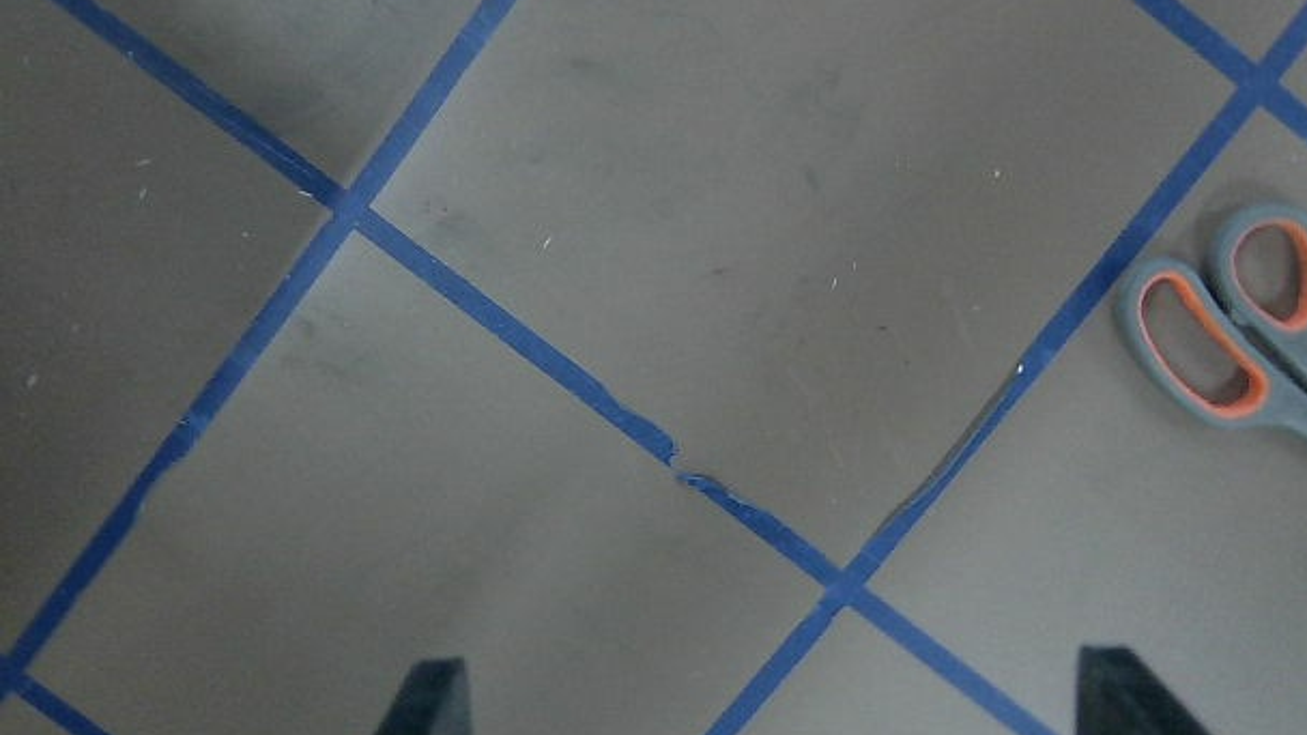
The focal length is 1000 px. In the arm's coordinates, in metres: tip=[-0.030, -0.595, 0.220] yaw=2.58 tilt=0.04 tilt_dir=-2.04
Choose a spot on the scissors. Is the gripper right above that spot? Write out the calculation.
Scissors: at (1301, 390)
Where the gripper would land: (731, 430)
Gap right in the picture ~ 0.207 m
Gap up in the picture ~ 0.012 m
Picture right, in the arm's axes = (cos(yaw), sin(yaw)) = (cos(2.58), sin(2.58)) = (-0.846, 0.533)
Picture up, in the arm's axes = (-sin(yaw), cos(yaw)) = (-0.533, -0.846)
Move = gap right * picture right + gap up * picture up = 0.207 * (-0.846, 0.533) + 0.012 * (-0.533, -0.846) = (-0.182, 0.100) m
Goal = tip + move = (-0.030, -0.595) + (-0.182, 0.100) = (-0.212, -0.495) m
Distance to move = sqrt((-0.182)**2 + 0.100**2) = 0.208 m
Lined up (within 0.02 m)? 0.208 >= 0.02, so no
